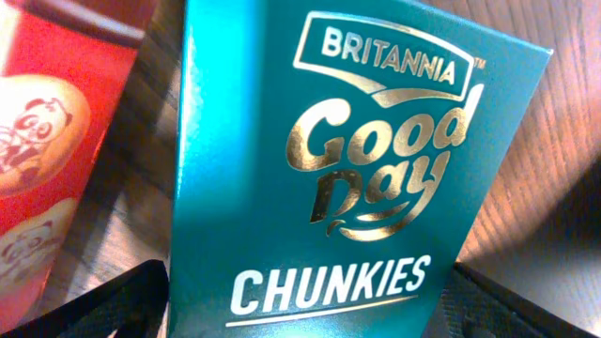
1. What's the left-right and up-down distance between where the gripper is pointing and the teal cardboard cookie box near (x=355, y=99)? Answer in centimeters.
right 1.2, then up 5.8
